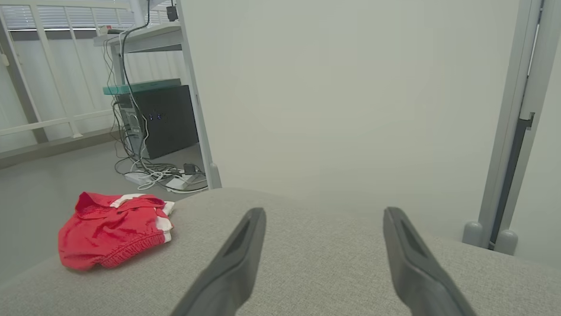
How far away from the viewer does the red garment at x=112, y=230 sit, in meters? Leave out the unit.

0.44

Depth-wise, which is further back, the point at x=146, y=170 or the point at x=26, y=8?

point at x=26, y=8

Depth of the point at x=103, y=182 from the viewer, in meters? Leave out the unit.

1.98

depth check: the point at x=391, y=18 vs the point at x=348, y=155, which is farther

point at x=348, y=155

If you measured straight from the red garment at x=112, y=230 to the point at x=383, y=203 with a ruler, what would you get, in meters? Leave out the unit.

0.62

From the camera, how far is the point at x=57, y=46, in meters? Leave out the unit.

2.60

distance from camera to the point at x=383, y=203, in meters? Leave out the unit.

0.77

